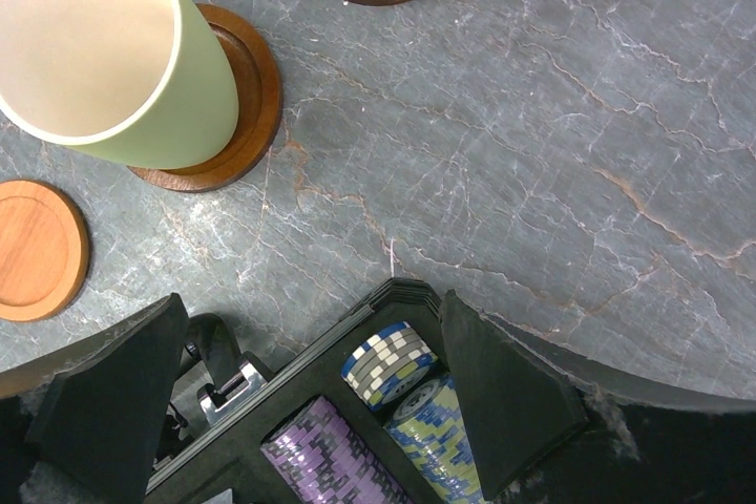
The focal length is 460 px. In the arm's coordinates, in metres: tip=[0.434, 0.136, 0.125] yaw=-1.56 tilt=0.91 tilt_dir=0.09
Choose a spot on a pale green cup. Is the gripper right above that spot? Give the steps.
Pale green cup: at (107, 72)
Where the gripper would land: (335, 286)
Offset right in the picture ≈ -0.111 m
Offset up in the picture ≈ 0.109 m
Picture right, in the arm's axes = (cos(yaw), sin(yaw)) = (cos(-1.56), sin(-1.56)) = (0.011, -1.000)
Picture up, in the arm's axes = (-sin(yaw), cos(yaw)) = (1.000, 0.011)
Move = offset right * picture right + offset up * picture up = -0.111 * (0.011, -1.000) + 0.109 * (1.000, 0.011) = (0.108, 0.112) m
Target = tip + move = (0.434, 0.136) + (0.108, 0.112) = (0.542, 0.248) m
Length of the move = sqrt(0.108^2 + 0.112^2) = 0.156 m
Lined up (within 0.02 m)? 0.156 >= 0.02, so no
